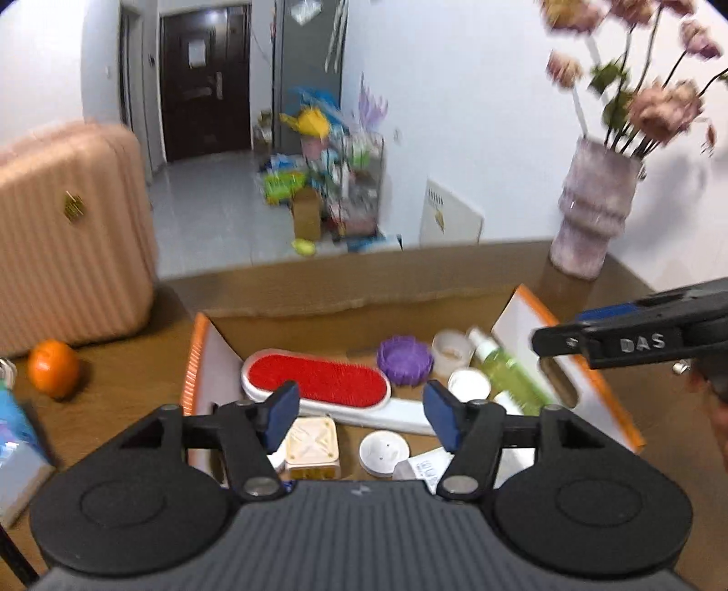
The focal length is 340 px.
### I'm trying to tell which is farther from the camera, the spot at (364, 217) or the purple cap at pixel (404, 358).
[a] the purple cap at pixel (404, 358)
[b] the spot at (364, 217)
b

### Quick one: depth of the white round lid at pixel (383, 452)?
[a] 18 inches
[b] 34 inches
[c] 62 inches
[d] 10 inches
d

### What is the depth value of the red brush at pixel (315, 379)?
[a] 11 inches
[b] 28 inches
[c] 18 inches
a

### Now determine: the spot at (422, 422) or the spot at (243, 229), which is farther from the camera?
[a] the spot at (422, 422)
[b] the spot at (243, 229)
b

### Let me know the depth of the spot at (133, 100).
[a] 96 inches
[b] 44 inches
a

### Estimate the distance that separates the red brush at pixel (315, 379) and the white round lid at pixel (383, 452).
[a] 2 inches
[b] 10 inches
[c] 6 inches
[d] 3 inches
d

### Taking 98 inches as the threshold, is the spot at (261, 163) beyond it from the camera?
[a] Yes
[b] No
a

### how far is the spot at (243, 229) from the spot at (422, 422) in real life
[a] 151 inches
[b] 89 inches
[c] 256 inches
b

